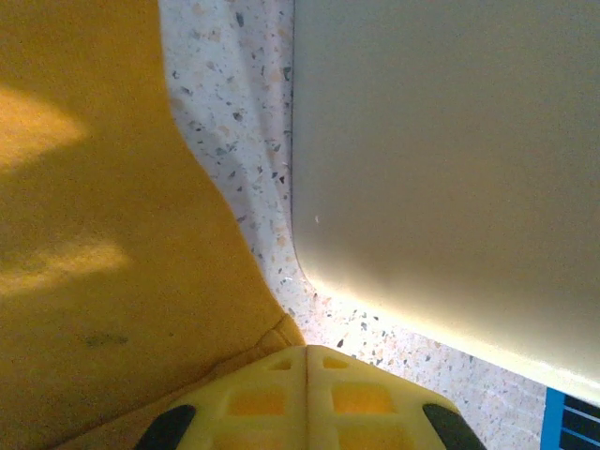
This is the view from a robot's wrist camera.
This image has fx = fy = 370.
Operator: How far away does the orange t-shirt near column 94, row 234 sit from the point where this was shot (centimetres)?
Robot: 7.3 cm.
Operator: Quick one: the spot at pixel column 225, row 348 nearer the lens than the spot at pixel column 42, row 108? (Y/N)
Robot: N.
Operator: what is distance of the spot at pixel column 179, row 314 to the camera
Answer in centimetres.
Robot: 8.4 cm.
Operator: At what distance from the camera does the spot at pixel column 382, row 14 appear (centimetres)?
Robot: 7.6 cm.
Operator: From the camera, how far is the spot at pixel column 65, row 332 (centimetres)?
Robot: 7.1 cm.
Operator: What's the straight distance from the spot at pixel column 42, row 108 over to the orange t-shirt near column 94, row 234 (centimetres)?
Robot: 2.5 cm.
